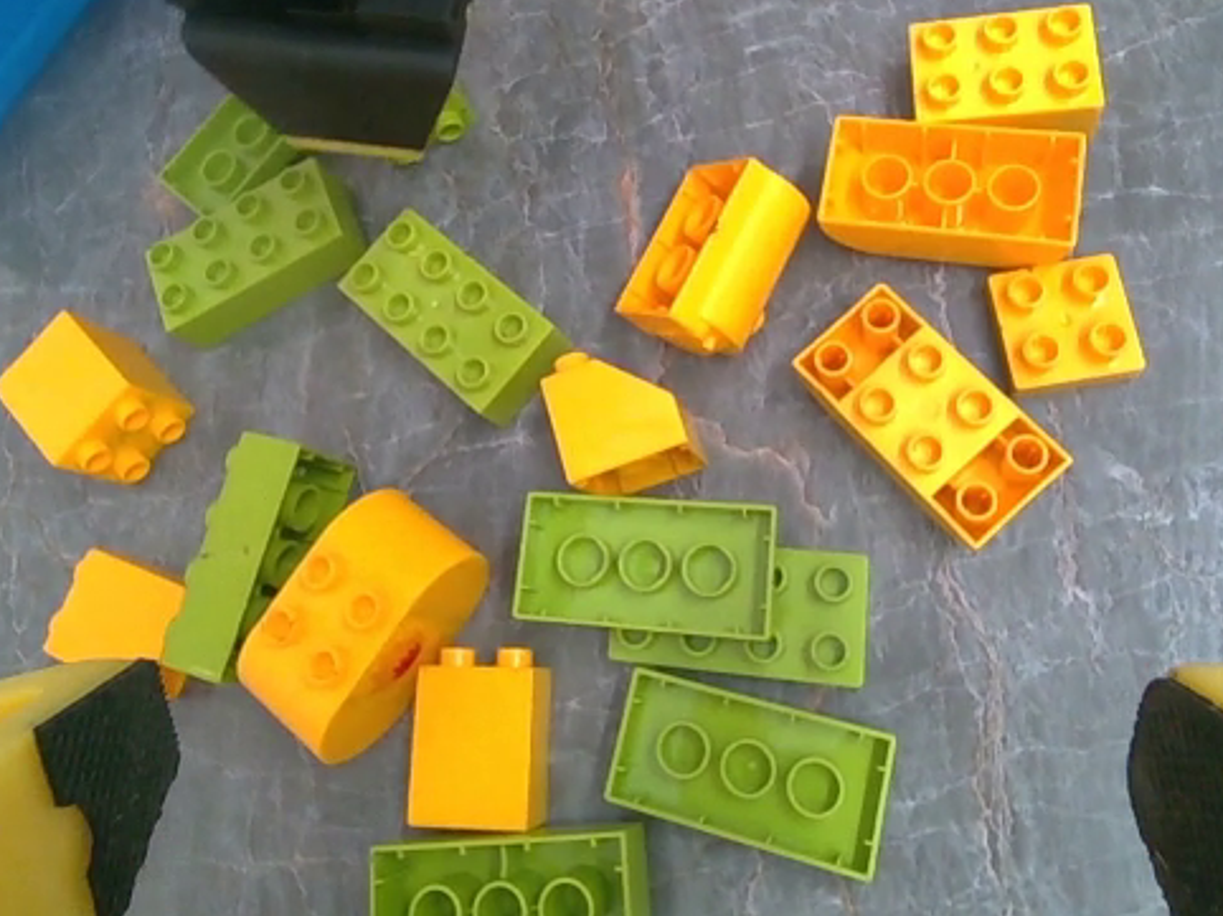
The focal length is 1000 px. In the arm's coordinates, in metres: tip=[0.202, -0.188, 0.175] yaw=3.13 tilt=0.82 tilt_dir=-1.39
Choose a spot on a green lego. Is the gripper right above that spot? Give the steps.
Green lego: at (620, 564)
Where the gripper would land: (797, 703)
Offset right in the picture ≈ -0.040 m
Offset up in the picture ≈ 0.033 m
Picture right, in the arm's axes = (cos(yaw), sin(yaw)) = (cos(3.13), sin(3.13)) = (-1.000, 0.012)
Picture up, in the arm's axes = (-sin(yaw), cos(yaw)) = (-0.012, -1.000)
Move = offset right · picture right + offset up · picture up = -0.040 · (-1.000, 0.012) + 0.033 · (-0.012, -1.000) = (0.040, -0.033) m
Target = tip + move = (0.202, -0.188) + (0.040, -0.033) = (0.242, -0.221) m
Distance to move = √(0.040² + (-0.033)²) = 0.052 m
Lined up (within 0.02 m)? 0.052 ≥ 0.02, so no
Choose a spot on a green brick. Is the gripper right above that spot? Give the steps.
Green brick: at (780, 780)
Where the gripper would land: (797, 703)
Offset right in the picture ≈ -0.005 m
Offset up in the picture ≈ -0.017 m
Picture right, in the arm's axes = (cos(yaw), sin(yaw)) = (cos(3.13), sin(3.13)) = (-1.000, 0.012)
Picture up, in the arm's axes = (-sin(yaw), cos(yaw)) = (-0.012, -1.000)
Move = offset right · picture right + offset up · picture up = -0.005 · (-1.000, 0.012) + (-0.017) · (-0.012, -1.000) = (0.005, 0.017) m
Target = tip + move = (0.202, -0.188) + (0.005, 0.017) = (0.207, -0.171) m
Distance to move = √(0.005² + 0.017²) = 0.018 m
Lined up (within 0.02 m)? 0.018 < 0.02, so yes
